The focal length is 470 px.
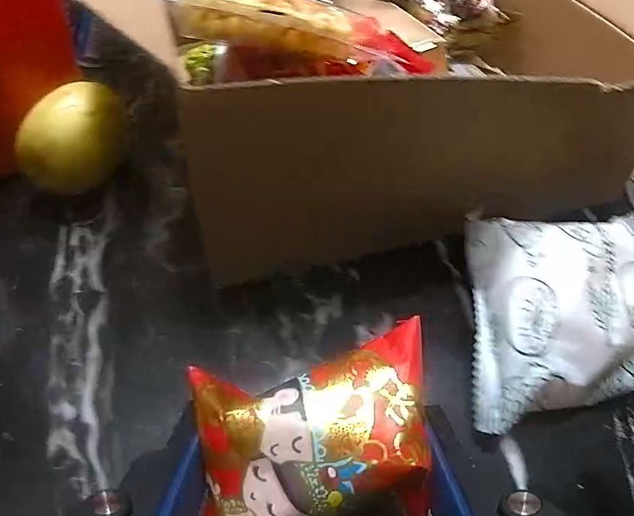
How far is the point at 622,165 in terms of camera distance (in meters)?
0.205

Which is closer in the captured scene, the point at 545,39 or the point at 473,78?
the point at 473,78

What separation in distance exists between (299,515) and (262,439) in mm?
20

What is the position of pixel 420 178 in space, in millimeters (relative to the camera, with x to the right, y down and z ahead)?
(37, -29, 161)

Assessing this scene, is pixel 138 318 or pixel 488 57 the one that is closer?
pixel 138 318

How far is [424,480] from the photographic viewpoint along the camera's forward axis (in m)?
0.096

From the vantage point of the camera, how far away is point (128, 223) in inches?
7.92

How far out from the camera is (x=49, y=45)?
0.196 metres

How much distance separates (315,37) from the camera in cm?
19.1

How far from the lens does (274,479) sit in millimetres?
94

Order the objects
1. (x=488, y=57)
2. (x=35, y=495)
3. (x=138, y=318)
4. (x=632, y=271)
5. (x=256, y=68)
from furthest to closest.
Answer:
(x=488, y=57) > (x=256, y=68) > (x=138, y=318) > (x=632, y=271) > (x=35, y=495)

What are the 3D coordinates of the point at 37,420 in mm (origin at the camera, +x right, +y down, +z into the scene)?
(-102, 57, 139)

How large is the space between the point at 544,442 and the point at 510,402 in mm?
30

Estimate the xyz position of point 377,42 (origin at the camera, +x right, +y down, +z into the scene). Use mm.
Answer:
(30, -106, 210)

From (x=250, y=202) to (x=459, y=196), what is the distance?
0.083 metres

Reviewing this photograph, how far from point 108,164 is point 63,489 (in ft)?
0.469

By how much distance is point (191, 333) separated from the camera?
0.548ft

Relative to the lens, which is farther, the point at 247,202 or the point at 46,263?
the point at 46,263

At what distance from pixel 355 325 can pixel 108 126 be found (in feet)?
0.460

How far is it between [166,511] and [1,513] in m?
0.103

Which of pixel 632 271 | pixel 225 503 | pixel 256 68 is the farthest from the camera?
pixel 256 68

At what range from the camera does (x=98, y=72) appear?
289mm

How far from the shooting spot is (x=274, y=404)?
99 millimetres
